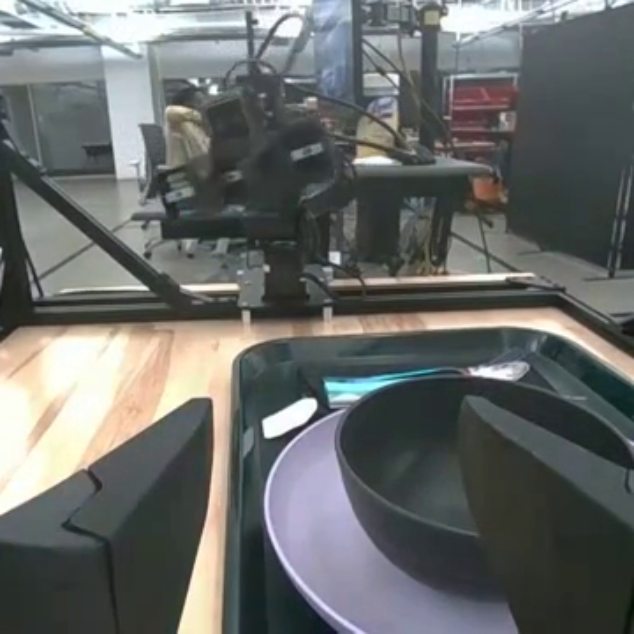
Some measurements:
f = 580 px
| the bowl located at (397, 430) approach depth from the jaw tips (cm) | 21.5 |
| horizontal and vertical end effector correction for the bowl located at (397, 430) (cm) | right: 6.1 and down: 13.3 |
